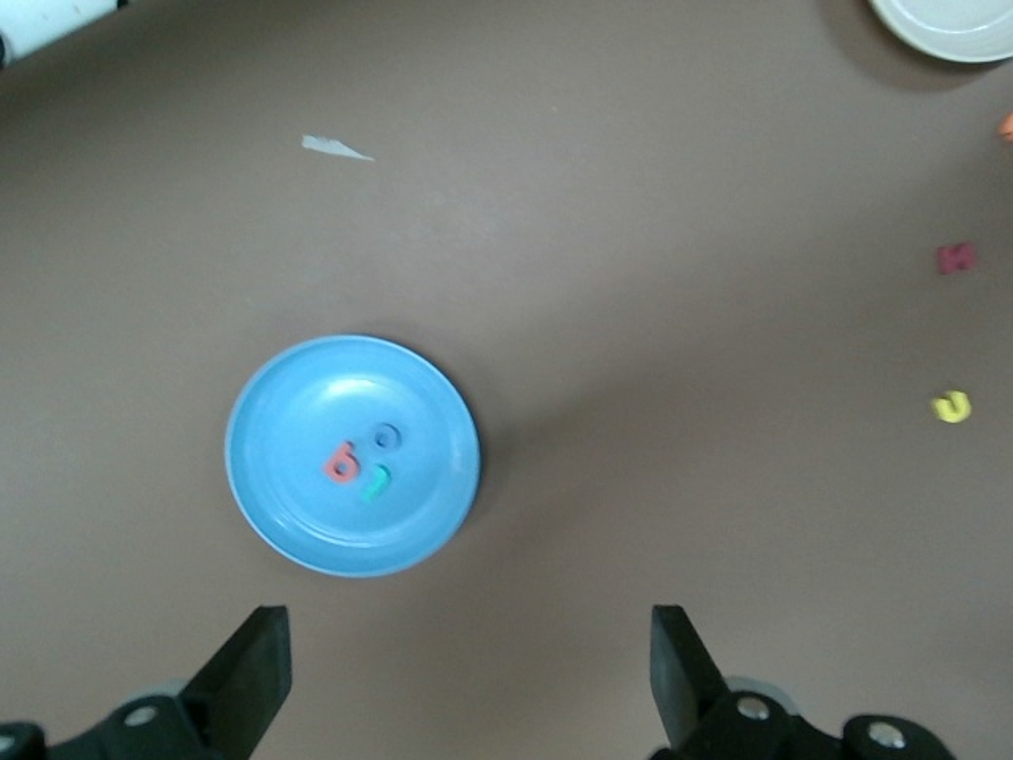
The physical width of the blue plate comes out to 7.8 inches.
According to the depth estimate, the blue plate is 19.6 inches from the camera.
